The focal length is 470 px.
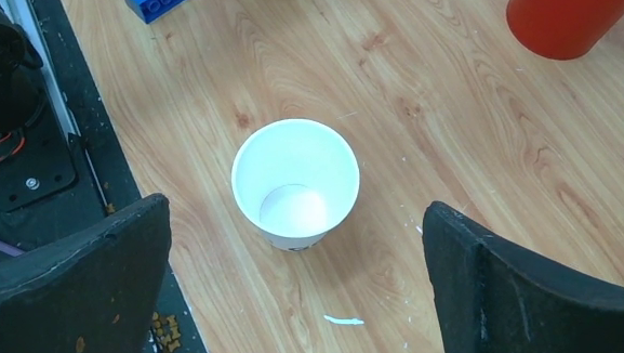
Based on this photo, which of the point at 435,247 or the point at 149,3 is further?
the point at 149,3

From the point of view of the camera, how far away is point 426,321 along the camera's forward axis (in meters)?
0.403

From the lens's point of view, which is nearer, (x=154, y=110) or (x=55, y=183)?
(x=55, y=183)

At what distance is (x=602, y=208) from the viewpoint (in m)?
0.447

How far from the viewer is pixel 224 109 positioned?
46.2 centimetres

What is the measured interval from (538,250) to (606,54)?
0.835 ft

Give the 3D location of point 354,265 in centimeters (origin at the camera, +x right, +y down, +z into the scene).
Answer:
(3.7, 7.8, 41.5)

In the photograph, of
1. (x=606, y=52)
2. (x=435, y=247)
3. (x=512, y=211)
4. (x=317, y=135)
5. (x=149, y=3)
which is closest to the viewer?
(x=435, y=247)

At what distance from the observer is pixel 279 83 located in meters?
0.477

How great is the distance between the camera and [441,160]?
0.456 m

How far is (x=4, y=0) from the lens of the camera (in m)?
0.493

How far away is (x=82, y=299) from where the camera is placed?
96 mm

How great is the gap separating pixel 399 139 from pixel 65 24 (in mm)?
385

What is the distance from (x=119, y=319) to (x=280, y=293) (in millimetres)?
299

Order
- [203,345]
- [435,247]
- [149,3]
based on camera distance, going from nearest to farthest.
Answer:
[435,247]
[203,345]
[149,3]

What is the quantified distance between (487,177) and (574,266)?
11.1cm

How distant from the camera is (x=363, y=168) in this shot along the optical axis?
1.472ft

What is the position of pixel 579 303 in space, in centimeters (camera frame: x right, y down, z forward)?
(3.6, 1.7, 6.4)

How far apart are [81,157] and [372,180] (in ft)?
0.902

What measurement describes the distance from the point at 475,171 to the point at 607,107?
174 millimetres

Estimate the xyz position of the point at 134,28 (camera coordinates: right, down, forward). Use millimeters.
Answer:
(-191, -159, 491)

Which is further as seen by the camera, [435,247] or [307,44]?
[307,44]

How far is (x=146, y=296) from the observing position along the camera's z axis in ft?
0.428
